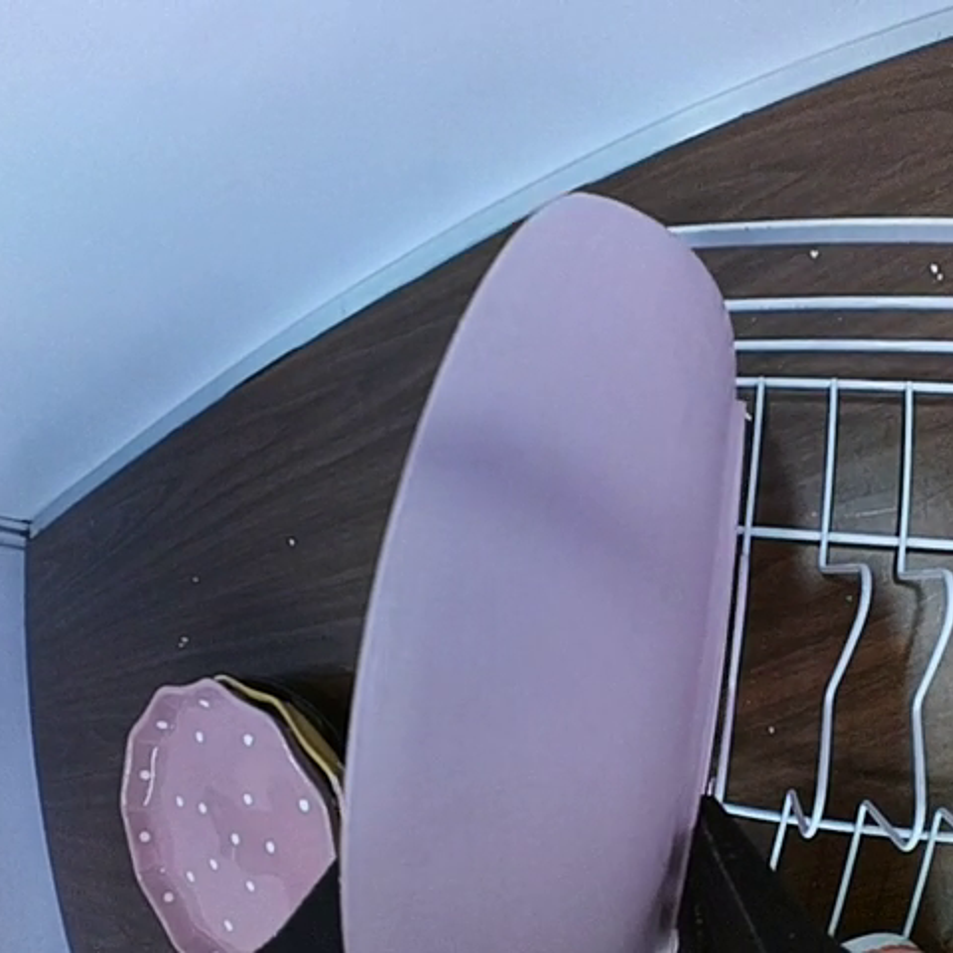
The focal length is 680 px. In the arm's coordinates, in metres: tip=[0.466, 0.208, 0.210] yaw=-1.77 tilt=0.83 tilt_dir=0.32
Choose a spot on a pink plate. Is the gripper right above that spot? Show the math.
Pink plate: at (225, 818)
Spot straight below the gripper: (775, 714)
Offset right in the image ≈ -0.289 m
Offset up in the image ≈ -0.071 m
Image right, in the arm's axes = (cos(yaw), sin(yaw)) = (cos(-1.77), sin(-1.77)) = (-0.198, -0.980)
Image up, in the arm's axes = (-sin(yaw), cos(yaw)) = (0.980, -0.198)
Move = offset right * image right + offset up * image up = -0.289 * (-0.198, -0.980) + (-0.071) * (0.980, -0.198) = (-0.012, 0.297) m
Target = tip + move = (0.466, 0.208) + (-0.012, 0.297) = (0.454, 0.505) m
Distance to move = sqrt((-0.012)^2 + 0.297^2) = 0.297 m
Lined up (within 0.02 m)? 0.297 >= 0.02, so no
